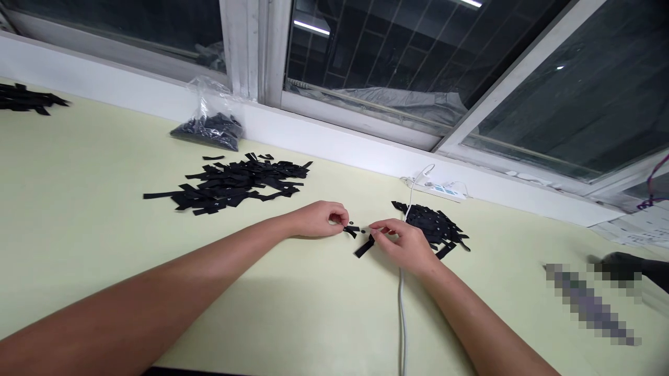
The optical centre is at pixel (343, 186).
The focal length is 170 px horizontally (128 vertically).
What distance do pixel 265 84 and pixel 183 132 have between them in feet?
1.085

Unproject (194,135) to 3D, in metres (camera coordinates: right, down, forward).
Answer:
(-0.413, -0.188, 0.463)

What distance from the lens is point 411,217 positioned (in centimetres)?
44.0

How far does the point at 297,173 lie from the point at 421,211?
373mm

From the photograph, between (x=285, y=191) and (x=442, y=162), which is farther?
(x=442, y=162)

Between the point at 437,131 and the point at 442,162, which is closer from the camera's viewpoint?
the point at 442,162

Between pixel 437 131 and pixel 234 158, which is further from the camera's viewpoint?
pixel 437 131

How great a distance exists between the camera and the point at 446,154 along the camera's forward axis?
2.144 ft

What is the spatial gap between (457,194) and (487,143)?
0.530 meters

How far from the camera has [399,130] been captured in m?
0.643

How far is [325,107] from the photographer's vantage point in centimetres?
61.3

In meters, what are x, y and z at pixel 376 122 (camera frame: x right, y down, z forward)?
(0.123, -0.318, 0.631)

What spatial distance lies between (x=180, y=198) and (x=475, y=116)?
0.839m

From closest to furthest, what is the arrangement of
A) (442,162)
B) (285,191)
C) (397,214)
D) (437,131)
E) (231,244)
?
(231,244) → (285,191) → (397,214) → (442,162) → (437,131)

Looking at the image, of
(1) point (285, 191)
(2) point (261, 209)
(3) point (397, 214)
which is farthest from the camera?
(3) point (397, 214)

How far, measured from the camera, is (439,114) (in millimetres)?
757

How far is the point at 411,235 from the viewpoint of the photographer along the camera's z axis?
271mm

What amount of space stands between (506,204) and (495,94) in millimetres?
593

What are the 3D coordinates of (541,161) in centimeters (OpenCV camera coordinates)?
(79.8, -13.4, 67.5)

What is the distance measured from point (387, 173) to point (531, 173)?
0.630 meters

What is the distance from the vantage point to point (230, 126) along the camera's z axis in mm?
505

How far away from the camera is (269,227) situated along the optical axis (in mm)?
252

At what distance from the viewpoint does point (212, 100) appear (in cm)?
49.0
